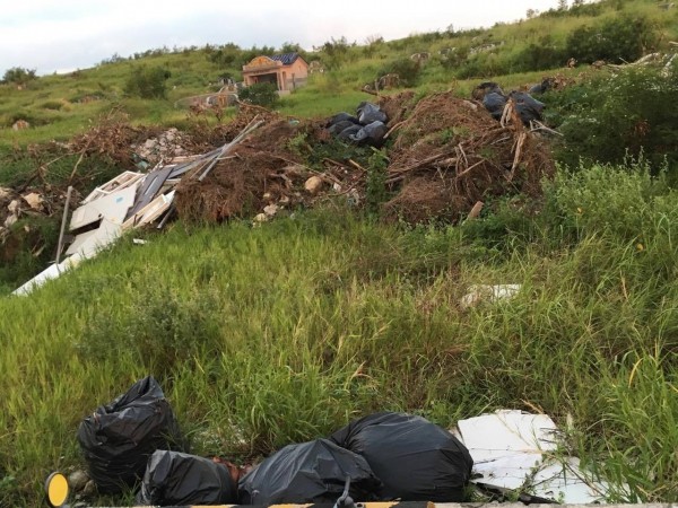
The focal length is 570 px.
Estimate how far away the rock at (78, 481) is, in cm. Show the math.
Opposite edges: (69, 484), (88, 475)
Physical size ≈ 10.7 cm
Size in pixels = √((88 - 69)² + (484 - 475)²) = 21 px
Depth = focal length × physical size / size in pixels = 570 × 10.7 / 21 = 290.4 cm
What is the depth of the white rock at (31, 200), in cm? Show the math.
Opposite edges: (23, 198), (43, 198)
Physical size ≈ 31.8 cm
Size in pixels = 43 - 23 = 20 px
Depth = focal length × physical size / size in pixels = 570 × 31.8 / 20 = 906.3 cm
